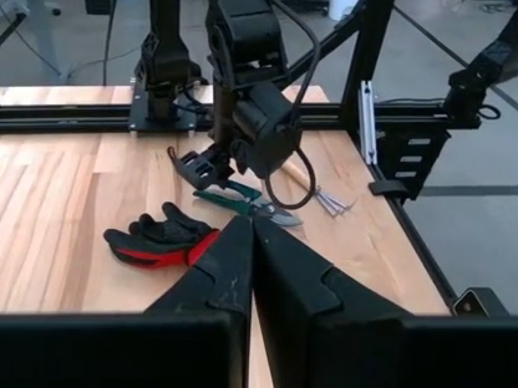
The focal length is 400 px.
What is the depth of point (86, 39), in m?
3.275
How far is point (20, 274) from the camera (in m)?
0.510
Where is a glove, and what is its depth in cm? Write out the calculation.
Location: (161, 244)
Endpoints: (121, 260), (201, 222)
Span in pixels = sqrt((201 - 121)**2 + (260 - 222)**2) = 89 px
Physical span ~ 11.4 cm
Distance from the camera = focal length * physical span / span in pixels = 400 * 11.4 / 89 = 51.2 cm
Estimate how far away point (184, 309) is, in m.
0.060
